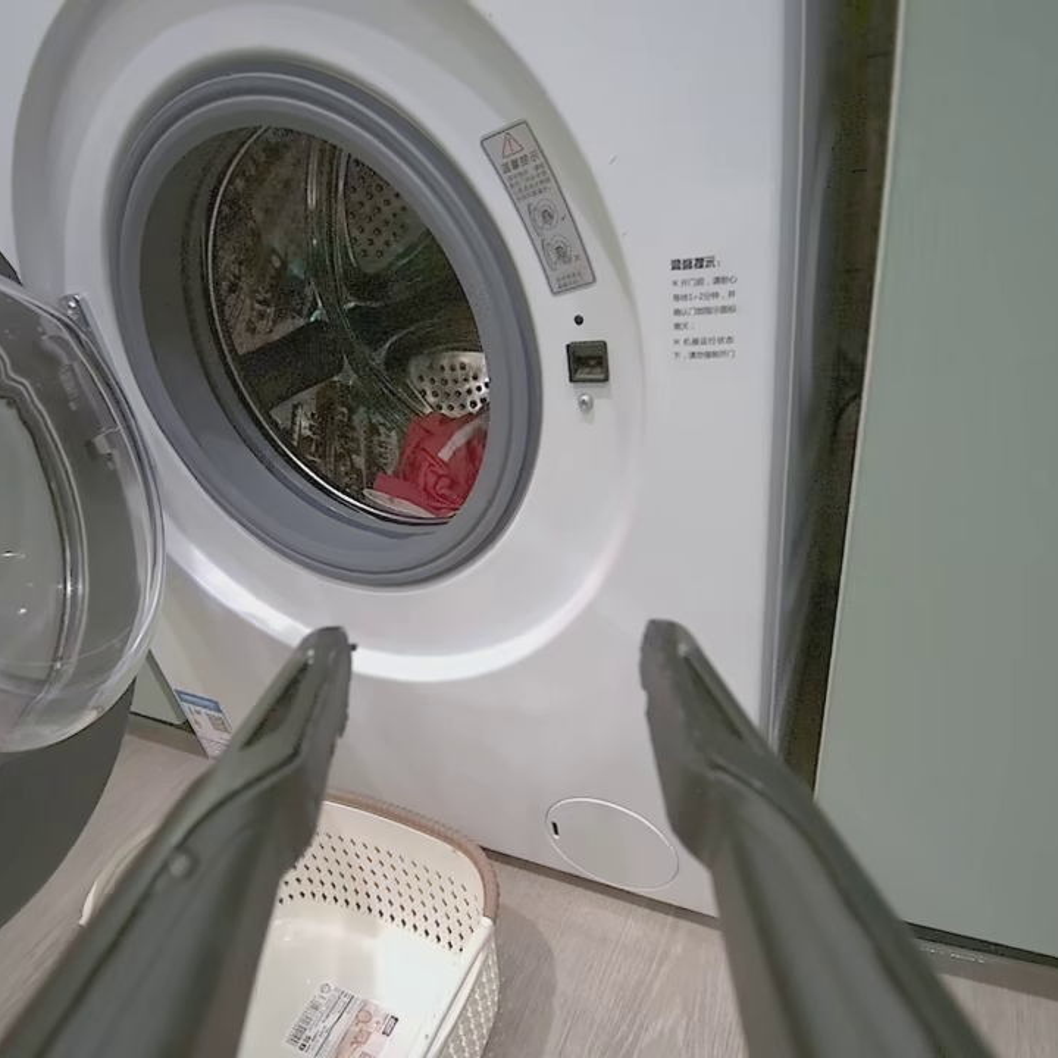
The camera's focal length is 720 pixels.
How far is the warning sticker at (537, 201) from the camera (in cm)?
33.9
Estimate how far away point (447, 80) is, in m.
0.34
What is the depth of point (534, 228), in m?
0.36
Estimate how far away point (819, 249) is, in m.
0.32
